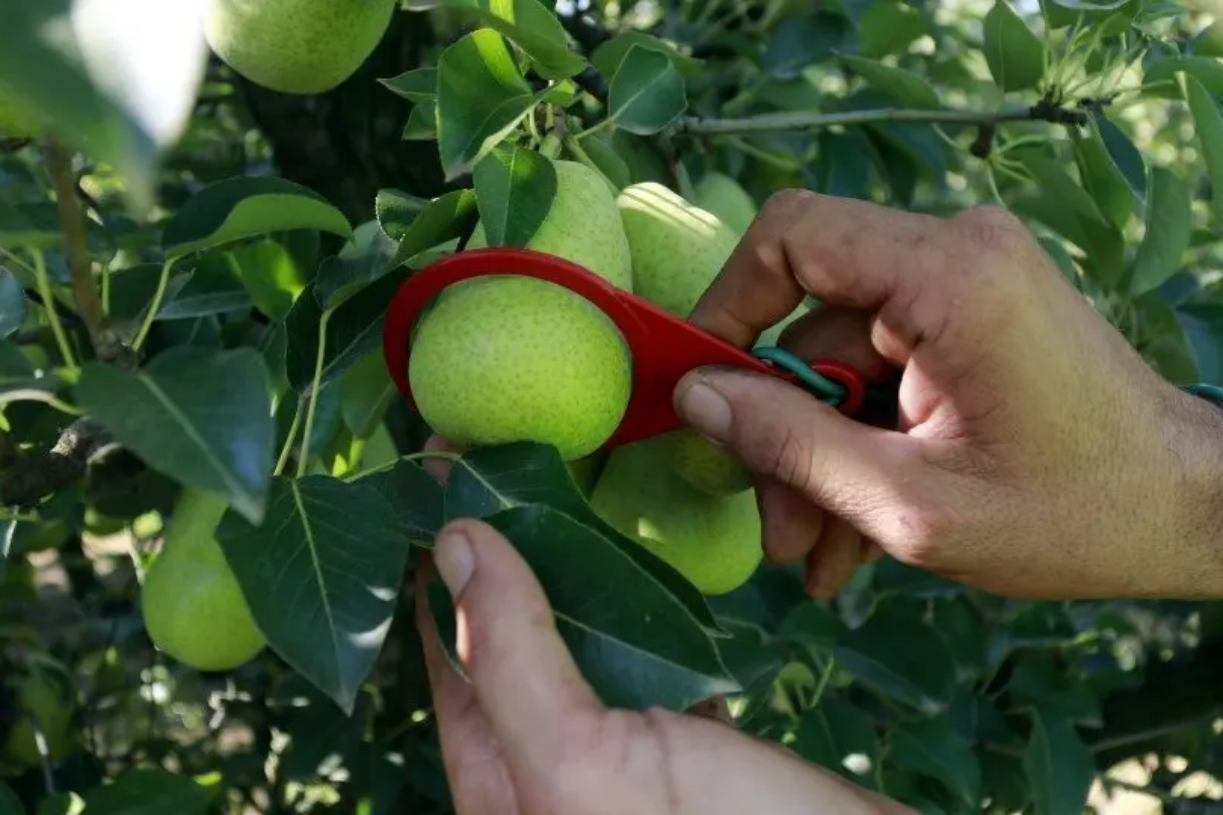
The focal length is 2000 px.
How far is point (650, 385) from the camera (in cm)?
59.7
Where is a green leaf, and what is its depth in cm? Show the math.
Pixel: (613, 619)
Endpoints: (453, 468), (701, 701)
Size in the image = sqrt((701 - 453)^2 + (701 - 468)^2) = 340 px
Real size ≈ 8.7 cm
Depth = focal length * real size / size in the image = 2000 * 8.7 / 340 = 51.2 cm
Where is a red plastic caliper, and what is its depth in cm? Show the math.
Pixel: (627, 311)
Endpoints: (400, 289), (862, 397)
Size in the image = sqrt((862 - 400)^2 + (397 - 289)^2) = 474 px
Real size ≈ 13.8 cm
Depth = focal length * real size / size in the image = 2000 * 13.8 / 474 = 58.2 cm
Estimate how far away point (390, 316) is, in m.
0.572
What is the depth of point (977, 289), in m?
0.571
